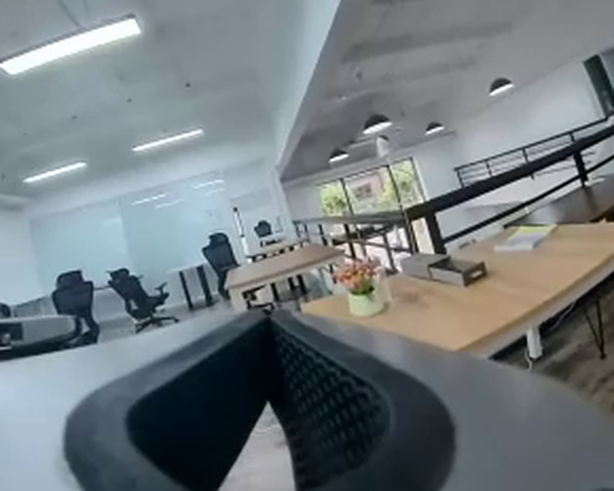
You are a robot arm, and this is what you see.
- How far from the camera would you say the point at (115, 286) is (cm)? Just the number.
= 397.5
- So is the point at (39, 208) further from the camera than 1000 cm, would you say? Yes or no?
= no
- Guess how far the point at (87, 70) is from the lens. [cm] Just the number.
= 315.0
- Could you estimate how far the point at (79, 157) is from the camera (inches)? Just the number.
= 198.2
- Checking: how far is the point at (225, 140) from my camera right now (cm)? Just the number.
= 583.9
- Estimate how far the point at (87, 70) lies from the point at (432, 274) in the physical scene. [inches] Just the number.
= 175.8
